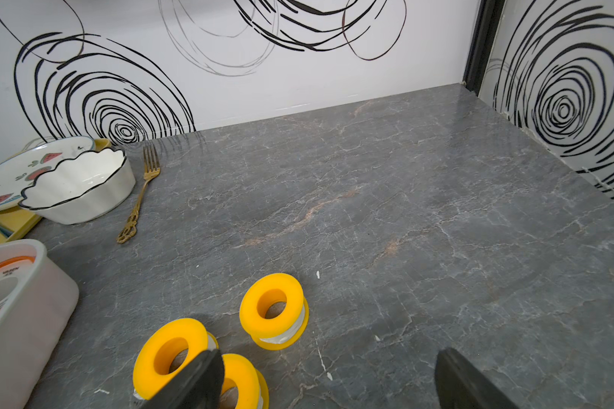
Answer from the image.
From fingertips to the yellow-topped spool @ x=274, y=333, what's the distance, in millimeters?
126 mm
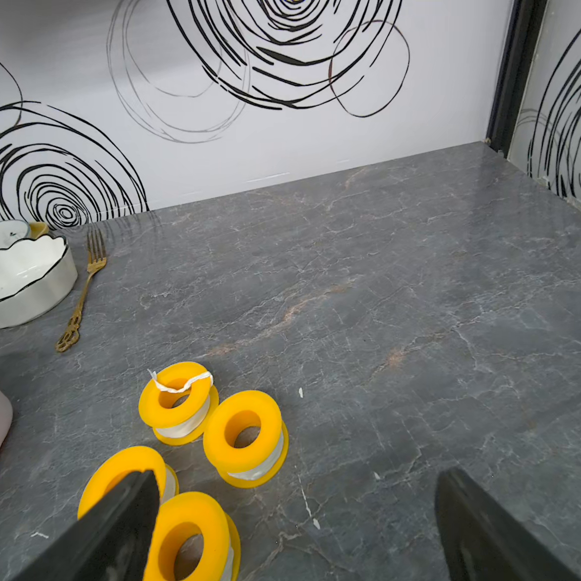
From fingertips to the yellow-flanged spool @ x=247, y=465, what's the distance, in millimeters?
138 mm
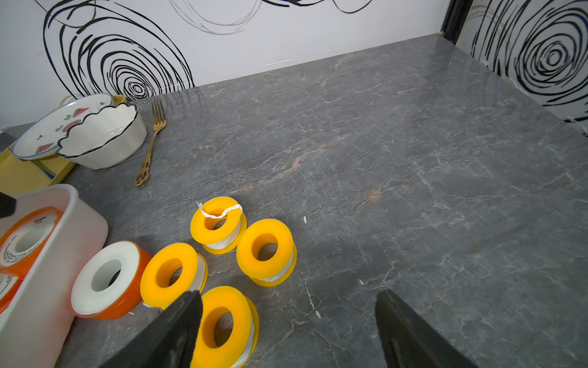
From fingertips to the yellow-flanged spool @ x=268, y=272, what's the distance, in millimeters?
97 mm
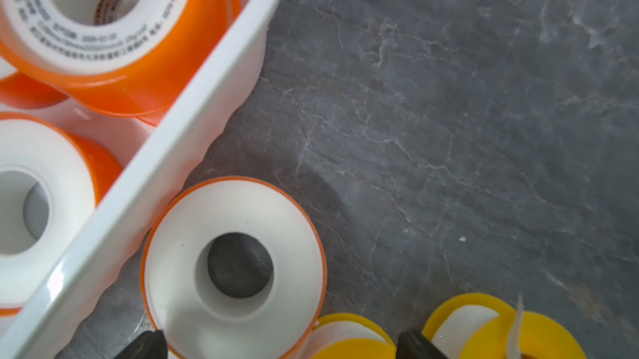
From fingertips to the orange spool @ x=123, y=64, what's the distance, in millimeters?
98 mm
